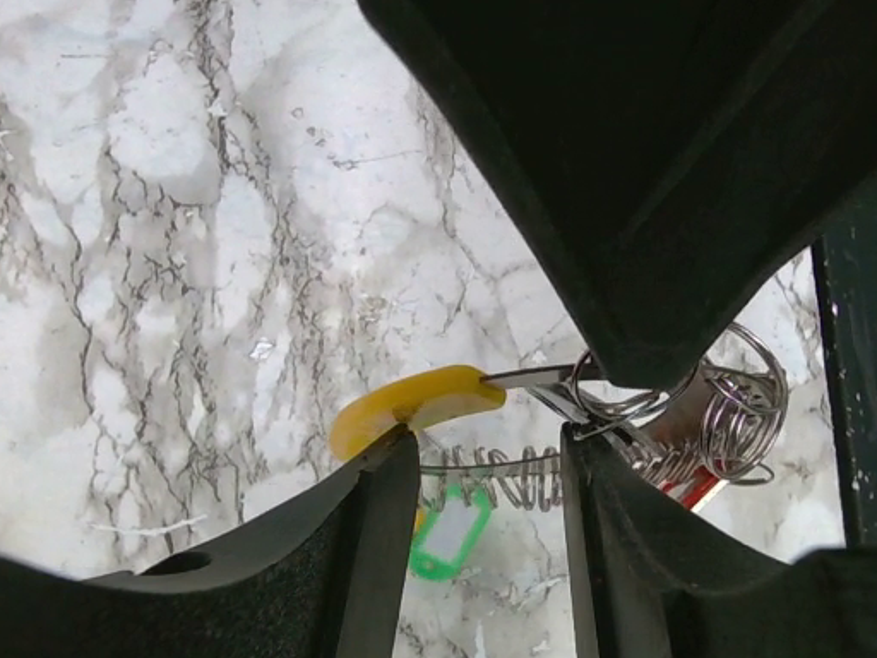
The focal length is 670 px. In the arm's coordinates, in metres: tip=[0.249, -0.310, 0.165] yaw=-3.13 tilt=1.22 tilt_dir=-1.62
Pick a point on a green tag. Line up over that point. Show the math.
Green tag: pixel (444, 542)
Where the gripper would land: (489, 438)
Offset right in the image ≈ 0.001 m
Offset up in the image ≈ -0.012 m
Image right, in the arm's axes = (cos(yaw), sin(yaw)) = (cos(-3.13), sin(-3.13)) = (-1.000, -0.012)
Image up, in the arm's axes = (-sin(yaw), cos(yaw)) = (0.012, -1.000)
Move = offset right · image right + offset up · image up = 0.001 · (-1.000, -0.012) + (-0.012) · (0.012, -1.000) = (-0.001, 0.012) m
Target = tip + move = (0.249, -0.310) + (-0.001, 0.012) = (0.248, -0.298) m
Length of the move = √((-0.001)² + 0.012²) = 0.012 m
Lined up to begin with (within 0.02 m)? 0.012 < 0.02, so yes
